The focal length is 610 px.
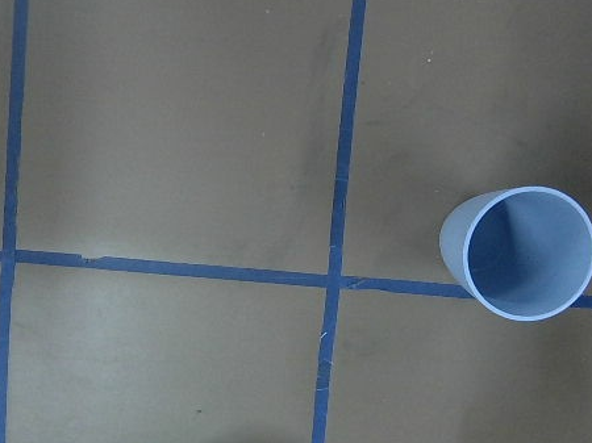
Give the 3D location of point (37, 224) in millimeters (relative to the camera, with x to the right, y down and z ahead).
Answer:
(-192, 2, 453)

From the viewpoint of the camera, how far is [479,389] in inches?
18.40

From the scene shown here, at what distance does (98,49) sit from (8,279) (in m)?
0.18

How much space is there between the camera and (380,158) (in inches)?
17.89

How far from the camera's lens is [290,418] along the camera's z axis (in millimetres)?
466

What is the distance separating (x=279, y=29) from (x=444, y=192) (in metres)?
0.17

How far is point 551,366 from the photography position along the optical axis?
46.7 cm

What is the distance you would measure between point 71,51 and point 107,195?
106 millimetres

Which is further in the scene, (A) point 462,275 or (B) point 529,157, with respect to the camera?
(B) point 529,157

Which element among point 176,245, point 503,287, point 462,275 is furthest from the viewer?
point 176,245

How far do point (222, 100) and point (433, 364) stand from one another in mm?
254

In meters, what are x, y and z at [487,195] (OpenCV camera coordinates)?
(0.121, -0.017, 0.389)

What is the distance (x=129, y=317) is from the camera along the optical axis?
45.8cm

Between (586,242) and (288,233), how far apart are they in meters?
0.20

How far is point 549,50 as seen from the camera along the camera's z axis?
0.45 m

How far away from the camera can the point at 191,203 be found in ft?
1.49

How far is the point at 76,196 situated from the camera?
45.2 cm

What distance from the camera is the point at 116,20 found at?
44.4cm

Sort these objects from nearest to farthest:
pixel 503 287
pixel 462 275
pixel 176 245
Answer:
pixel 462 275, pixel 503 287, pixel 176 245

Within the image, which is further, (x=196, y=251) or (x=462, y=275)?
(x=196, y=251)

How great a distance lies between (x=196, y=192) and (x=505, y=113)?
0.23 metres

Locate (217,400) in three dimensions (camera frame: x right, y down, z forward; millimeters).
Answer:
(-60, 137, 464)

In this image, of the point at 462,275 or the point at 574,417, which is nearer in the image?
the point at 462,275
